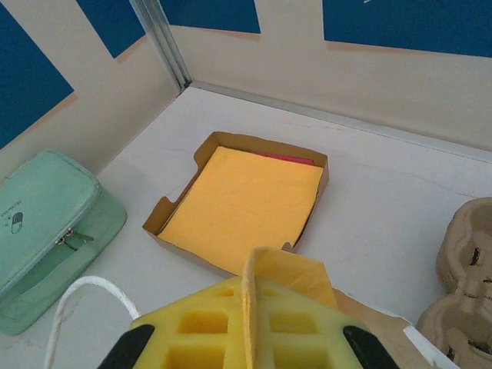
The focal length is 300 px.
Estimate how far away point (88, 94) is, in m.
0.621
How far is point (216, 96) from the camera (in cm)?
68.2
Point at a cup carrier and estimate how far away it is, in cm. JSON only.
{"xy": [466, 250], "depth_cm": 29.7}
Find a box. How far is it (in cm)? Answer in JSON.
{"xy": [246, 195], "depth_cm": 47.0}
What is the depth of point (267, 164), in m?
0.492
